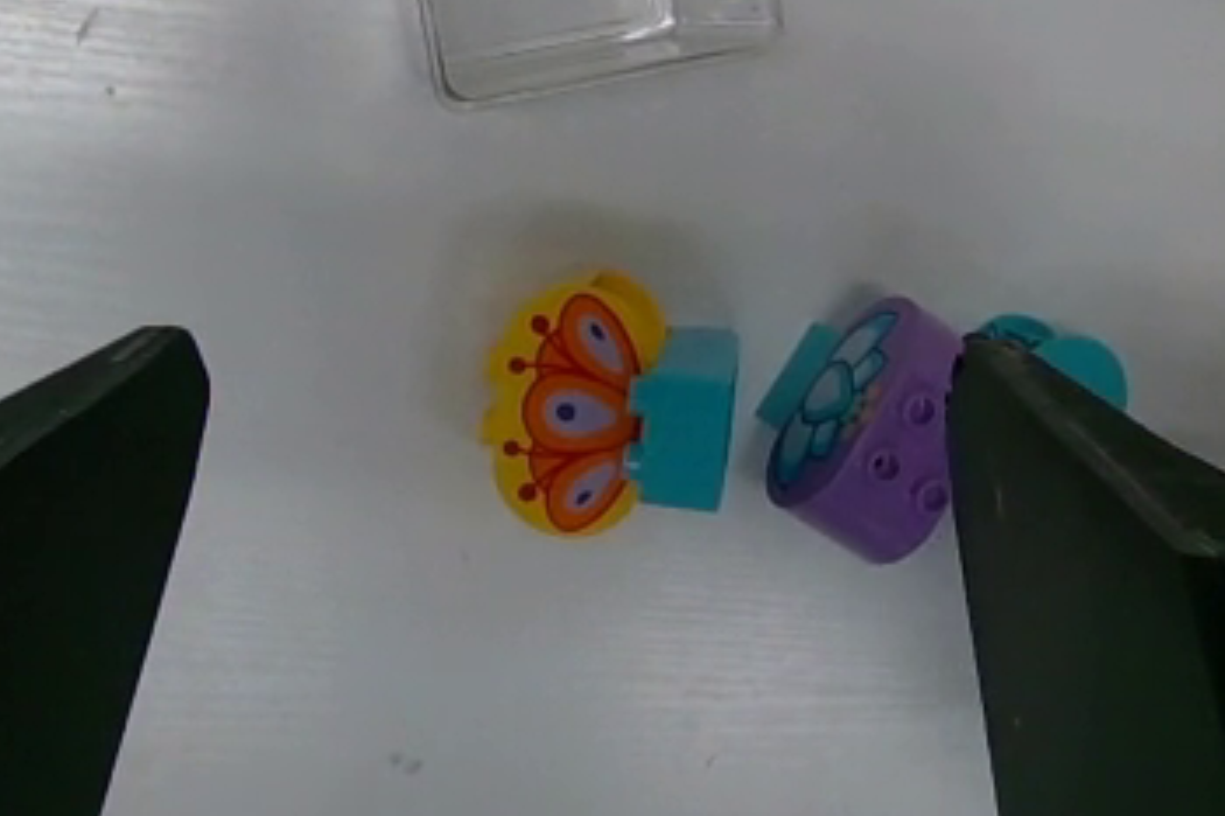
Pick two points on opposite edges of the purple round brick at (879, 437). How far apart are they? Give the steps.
Actual size ≈ 6.0 cm
Edges: (820, 530), (950, 326)
Apparent size = √((950 − 820)² + (530 − 326)²) = 242 px
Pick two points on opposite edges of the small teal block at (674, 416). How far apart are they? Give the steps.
Actual size ≈ 2.2 cm
Edges: (636, 412), (730, 422)
Apparent size = √((730 − 636)² + (422 − 412)²) = 95 px
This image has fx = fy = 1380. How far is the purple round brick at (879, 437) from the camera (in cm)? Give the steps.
Depth = focal length × actual size ÷ apparent size = 1380 × 6.0 ÷ 242 = 34.2 cm
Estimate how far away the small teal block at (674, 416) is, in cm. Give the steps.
Depth = focal length × actual size ÷ apparent size = 1380 × 2.2 ÷ 95 = 32.0 cm
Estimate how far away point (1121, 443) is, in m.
0.107
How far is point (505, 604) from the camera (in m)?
0.376
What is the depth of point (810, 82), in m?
0.382
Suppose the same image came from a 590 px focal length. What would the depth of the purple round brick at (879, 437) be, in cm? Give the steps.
Depth = focal length × actual size ÷ apparent size = 590 × 6.0 ÷ 242 = 14.6 cm
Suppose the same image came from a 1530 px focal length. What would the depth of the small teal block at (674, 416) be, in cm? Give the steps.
Depth = focal length × actual size ÷ apparent size = 1530 × 2.2 ÷ 95 = 35.4 cm
